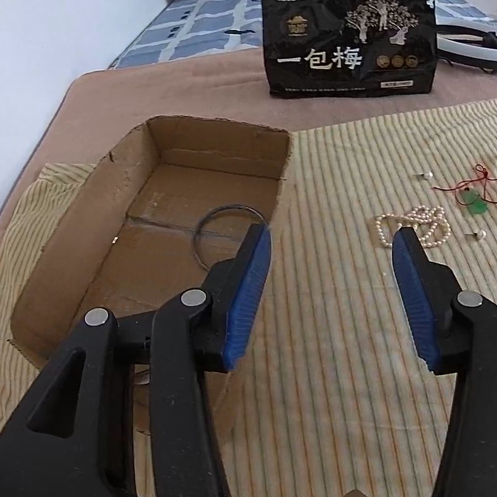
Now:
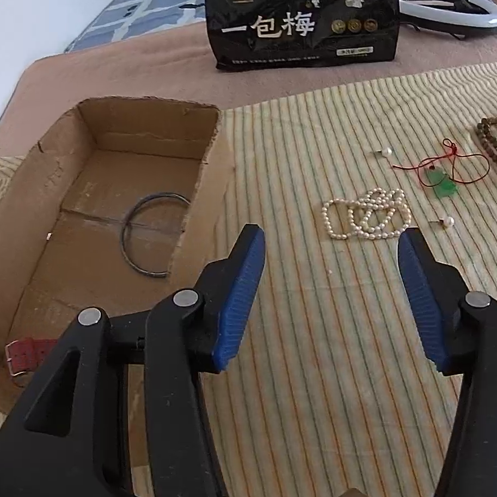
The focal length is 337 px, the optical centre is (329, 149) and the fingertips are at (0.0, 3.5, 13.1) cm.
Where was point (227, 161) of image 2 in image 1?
[293, 179]
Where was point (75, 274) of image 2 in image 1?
[143, 275]
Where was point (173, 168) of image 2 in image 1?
[241, 183]
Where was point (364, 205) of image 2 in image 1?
[411, 220]
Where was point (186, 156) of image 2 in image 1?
[254, 173]
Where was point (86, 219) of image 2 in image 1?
[155, 225]
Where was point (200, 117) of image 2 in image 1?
[271, 139]
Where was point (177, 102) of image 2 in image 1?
[248, 125]
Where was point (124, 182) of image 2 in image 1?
[192, 194]
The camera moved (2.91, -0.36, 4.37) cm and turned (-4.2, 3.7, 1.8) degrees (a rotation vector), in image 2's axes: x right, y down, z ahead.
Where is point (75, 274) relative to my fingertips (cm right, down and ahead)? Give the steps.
In image 1: (143, 275)
Lens distortion: too large to triangulate
Estimated depth ≈ 19.1 cm
Right of the camera ≈ -19.6 cm
Down from the camera ≈ 9.7 cm
From the fingertips = (right, down, depth) - fingertips = (-19.6, 9.7, 19.1) - (0.0, 3.5, 13.1) = (-19.6, 6.2, 6.0) cm
Would the fingertips close on that exact spot? no
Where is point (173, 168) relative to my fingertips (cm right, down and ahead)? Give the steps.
In image 1: (241, 183)
Lens distortion: too large to triangulate
Estimated depth ≈ 27.3 cm
Right of the camera ≈ -13.6 cm
Down from the camera ≈ 1.7 cm
From the fingertips = (right, down, depth) - fingertips = (-13.6, 1.7, 27.3) - (0.0, 3.5, 13.1) = (-13.6, -1.8, 14.2) cm
Would the fingertips close on that exact spot? no
